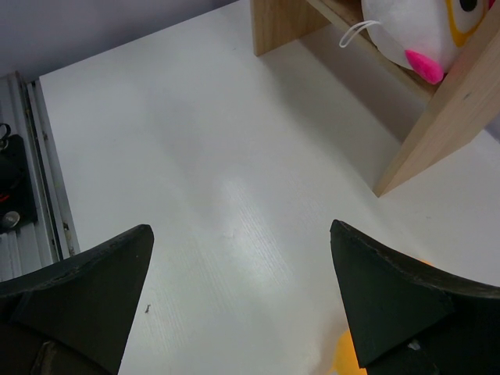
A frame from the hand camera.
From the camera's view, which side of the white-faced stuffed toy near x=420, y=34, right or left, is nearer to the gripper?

left

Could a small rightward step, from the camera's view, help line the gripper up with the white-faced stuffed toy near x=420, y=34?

yes

